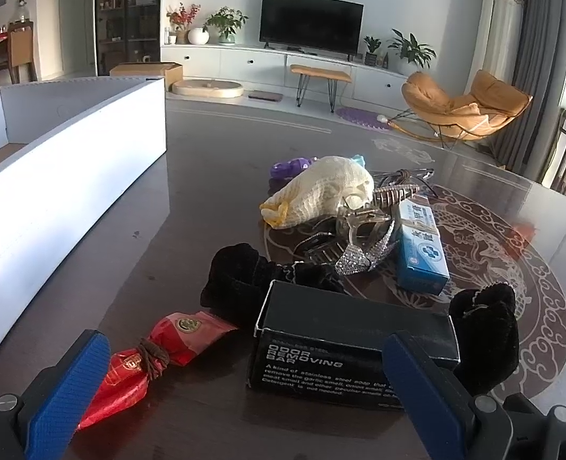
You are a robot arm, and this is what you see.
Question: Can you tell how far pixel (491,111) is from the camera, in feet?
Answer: 6.0 feet

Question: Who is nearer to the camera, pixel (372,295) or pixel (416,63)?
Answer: Pixel (372,295)

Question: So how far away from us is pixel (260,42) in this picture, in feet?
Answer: 8.8 feet

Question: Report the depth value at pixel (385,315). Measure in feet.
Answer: 0.5 feet

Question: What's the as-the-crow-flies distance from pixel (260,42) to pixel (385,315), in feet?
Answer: 10.1 feet

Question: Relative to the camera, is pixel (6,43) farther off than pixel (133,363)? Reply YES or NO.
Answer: YES

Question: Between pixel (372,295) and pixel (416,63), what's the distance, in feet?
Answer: 9.9 feet

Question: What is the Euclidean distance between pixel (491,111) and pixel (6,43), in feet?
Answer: 15.7 feet

